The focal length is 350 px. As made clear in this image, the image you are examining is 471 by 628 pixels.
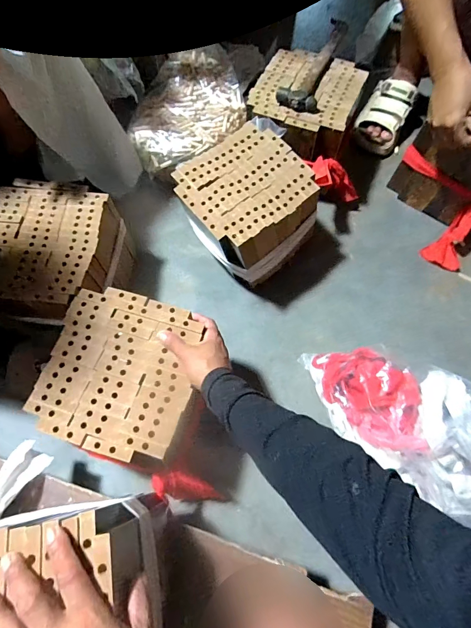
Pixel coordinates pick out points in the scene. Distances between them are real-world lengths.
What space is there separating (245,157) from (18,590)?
0.64m

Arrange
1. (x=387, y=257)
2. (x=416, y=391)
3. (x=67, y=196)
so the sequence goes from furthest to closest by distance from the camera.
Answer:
(x=387, y=257)
(x=67, y=196)
(x=416, y=391)

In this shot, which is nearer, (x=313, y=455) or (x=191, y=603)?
(x=313, y=455)

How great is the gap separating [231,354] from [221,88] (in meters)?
0.59

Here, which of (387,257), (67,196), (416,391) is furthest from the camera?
(387,257)

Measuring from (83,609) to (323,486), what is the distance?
8.41 inches

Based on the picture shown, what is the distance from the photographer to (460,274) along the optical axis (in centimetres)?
73.8

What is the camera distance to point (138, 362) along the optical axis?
1.539ft

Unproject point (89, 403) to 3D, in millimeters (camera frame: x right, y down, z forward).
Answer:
(-187, 116, 446)

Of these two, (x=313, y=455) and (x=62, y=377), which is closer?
(x=313, y=455)

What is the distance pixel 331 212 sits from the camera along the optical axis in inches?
31.28

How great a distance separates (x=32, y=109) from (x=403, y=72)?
831 millimetres

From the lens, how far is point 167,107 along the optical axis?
760 mm

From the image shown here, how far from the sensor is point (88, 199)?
59.6 centimetres

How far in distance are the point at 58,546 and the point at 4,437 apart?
40.5 cm

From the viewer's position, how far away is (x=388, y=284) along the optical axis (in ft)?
2.35

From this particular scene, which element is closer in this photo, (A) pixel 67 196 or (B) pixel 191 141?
(A) pixel 67 196

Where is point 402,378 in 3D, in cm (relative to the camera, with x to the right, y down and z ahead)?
(26.1, 10.1, 54.3)

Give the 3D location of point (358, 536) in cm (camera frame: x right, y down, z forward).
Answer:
(9.7, 17.6, 27.4)

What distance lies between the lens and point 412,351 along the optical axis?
67.0 centimetres

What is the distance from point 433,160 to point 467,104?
0.17m

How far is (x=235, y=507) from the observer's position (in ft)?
1.87

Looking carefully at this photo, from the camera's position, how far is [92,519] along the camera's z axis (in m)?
0.31
